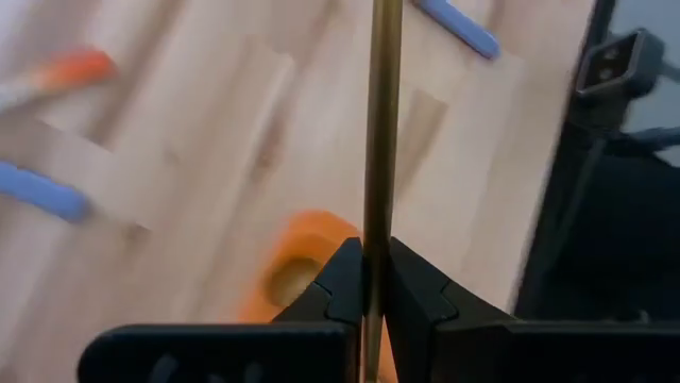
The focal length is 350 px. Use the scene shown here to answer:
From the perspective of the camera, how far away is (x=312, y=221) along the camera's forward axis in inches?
9.64

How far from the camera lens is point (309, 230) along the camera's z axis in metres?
0.244

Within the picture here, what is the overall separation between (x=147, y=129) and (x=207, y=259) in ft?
0.315

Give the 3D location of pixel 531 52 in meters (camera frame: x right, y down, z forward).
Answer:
(0.163, -0.122, 0.294)

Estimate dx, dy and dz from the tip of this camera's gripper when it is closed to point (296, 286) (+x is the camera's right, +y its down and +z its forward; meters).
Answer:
(-0.042, 0.045, 0.130)

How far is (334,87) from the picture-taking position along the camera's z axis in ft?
0.843

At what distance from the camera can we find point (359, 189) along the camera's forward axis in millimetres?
254

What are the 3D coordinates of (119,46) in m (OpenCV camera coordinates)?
(-0.151, -0.100, 0.231)

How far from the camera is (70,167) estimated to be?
0.218 m

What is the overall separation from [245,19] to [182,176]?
0.400ft

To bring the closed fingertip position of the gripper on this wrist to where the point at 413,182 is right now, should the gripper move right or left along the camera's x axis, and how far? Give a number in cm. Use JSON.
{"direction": "right", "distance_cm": 4.4}

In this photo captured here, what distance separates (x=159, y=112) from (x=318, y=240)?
0.139 m

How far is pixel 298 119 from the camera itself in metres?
0.250

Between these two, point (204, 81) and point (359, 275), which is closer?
point (359, 275)

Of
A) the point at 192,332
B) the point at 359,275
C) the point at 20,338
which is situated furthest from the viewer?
the point at 20,338

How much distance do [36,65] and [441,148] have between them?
0.929 ft

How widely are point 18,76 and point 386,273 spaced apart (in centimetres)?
27.1

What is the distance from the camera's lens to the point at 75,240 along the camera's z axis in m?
0.215

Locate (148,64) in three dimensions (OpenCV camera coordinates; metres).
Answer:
(-0.133, -0.089, 0.233)

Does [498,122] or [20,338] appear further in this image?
[498,122]

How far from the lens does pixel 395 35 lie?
78 millimetres

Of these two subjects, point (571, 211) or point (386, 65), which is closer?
point (386, 65)

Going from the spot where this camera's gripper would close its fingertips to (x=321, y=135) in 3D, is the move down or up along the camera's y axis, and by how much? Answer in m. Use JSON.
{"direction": "up", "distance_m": 0.062}

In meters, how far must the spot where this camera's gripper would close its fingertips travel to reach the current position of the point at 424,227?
0.160

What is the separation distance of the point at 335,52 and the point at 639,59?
0.710ft

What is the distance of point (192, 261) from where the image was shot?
22.8 cm

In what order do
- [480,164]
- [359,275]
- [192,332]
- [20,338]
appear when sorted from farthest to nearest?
[480,164] > [20,338] > [359,275] > [192,332]
